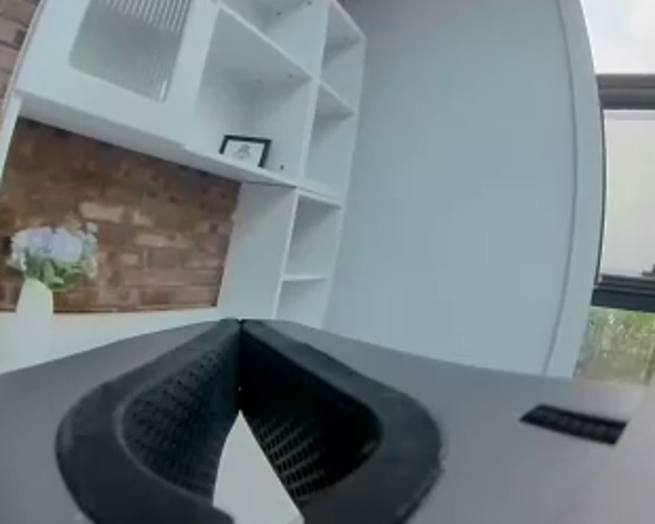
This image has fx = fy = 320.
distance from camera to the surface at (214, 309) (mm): 978
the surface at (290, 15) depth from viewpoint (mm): 819
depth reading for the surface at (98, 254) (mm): 676
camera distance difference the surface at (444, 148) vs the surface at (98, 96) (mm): 890
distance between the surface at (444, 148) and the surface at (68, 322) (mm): 1350
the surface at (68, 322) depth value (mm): 591
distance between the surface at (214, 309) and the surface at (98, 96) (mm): 756
